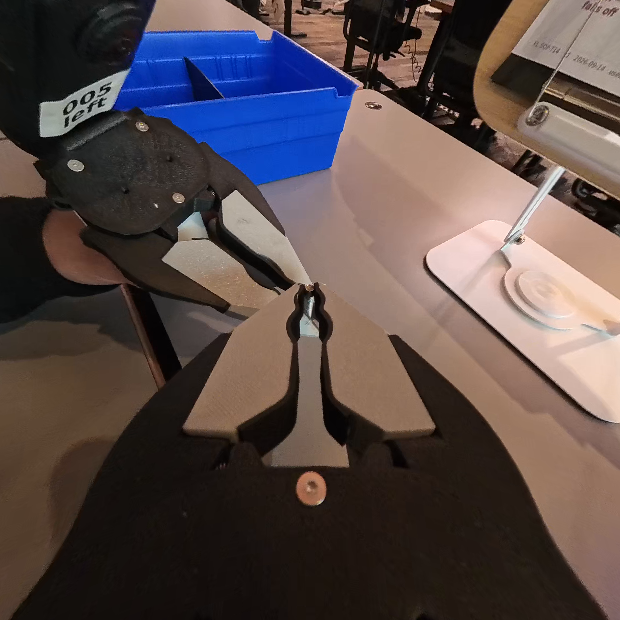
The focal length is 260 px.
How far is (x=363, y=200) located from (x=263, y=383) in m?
0.340

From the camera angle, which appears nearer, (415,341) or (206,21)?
(415,341)

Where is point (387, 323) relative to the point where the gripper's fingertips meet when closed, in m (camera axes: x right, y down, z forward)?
(0.076, 0.028, 0.100)

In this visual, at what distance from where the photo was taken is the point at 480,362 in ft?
0.789

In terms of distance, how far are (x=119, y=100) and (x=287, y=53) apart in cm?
24.3

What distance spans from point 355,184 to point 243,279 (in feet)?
0.985

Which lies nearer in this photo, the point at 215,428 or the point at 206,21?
the point at 215,428

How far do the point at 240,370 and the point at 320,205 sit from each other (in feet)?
1.006

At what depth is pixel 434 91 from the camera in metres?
1.841

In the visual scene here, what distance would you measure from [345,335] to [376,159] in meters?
0.425

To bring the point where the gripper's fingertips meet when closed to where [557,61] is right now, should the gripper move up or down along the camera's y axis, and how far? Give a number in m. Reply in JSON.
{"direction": "up", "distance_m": 0.150}

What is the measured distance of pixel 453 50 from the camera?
5.123ft

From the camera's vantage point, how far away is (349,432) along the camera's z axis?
0.070m

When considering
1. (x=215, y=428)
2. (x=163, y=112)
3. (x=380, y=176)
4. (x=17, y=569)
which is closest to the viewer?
(x=215, y=428)

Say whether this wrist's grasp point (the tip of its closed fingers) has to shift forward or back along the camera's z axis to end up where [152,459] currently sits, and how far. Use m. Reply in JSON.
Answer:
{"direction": "back", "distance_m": 0.095}

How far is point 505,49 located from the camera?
0.191 meters

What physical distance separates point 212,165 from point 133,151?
0.039 meters

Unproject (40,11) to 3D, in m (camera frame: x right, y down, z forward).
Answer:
(-0.066, -0.073, 0.064)

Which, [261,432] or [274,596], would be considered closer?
[274,596]

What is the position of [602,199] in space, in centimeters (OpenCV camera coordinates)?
(150.2, -56.8, 133.7)

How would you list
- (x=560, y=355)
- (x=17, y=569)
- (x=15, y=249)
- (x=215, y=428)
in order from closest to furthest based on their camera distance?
(x=215, y=428) → (x=17, y=569) → (x=15, y=249) → (x=560, y=355)

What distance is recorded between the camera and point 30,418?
0.586ft

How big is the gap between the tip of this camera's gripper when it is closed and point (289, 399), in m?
0.090

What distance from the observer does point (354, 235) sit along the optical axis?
31.7 centimetres

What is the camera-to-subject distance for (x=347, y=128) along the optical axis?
1.547ft

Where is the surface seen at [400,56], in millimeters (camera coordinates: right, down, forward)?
(1130, -3181, 3257)

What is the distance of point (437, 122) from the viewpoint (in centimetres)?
236.5
